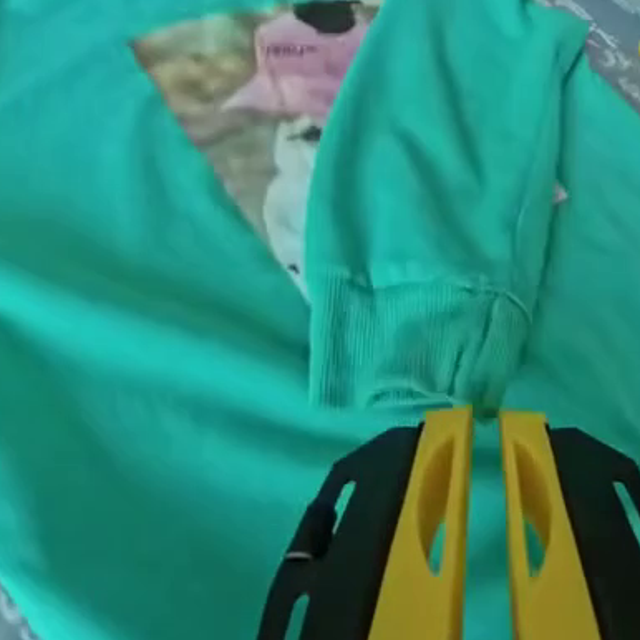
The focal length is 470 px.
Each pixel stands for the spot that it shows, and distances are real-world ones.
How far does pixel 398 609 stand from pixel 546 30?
23.96 inches

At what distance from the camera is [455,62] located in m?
0.402

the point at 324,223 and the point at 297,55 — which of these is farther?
the point at 297,55

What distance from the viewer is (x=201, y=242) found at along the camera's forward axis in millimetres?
278

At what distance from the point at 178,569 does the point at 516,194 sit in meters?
0.333

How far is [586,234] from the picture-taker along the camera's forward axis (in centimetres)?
34.6

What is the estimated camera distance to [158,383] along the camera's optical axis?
0.235 meters

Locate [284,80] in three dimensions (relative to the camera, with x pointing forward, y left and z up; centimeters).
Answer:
(35.5, 3.8, 18.5)

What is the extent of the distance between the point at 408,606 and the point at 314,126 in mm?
329

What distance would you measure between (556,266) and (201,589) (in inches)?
12.33

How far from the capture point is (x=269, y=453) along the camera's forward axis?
0.747 feet

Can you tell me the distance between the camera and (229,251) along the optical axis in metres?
0.279

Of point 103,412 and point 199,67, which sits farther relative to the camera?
point 199,67

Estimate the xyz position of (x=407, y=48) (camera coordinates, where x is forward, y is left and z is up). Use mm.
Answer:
(392, -59, 246)

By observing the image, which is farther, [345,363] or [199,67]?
[199,67]

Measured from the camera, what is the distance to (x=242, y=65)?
1.164 feet

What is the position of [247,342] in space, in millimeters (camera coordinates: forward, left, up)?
(250, 38, -11)

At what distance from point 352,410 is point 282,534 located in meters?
0.072

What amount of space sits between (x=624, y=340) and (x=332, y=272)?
224 millimetres

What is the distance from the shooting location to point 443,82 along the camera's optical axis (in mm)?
384

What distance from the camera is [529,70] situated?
1.414 ft

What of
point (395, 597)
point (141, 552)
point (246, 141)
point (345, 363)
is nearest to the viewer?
point (395, 597)

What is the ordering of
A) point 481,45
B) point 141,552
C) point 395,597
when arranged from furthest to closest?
point 481,45
point 141,552
point 395,597
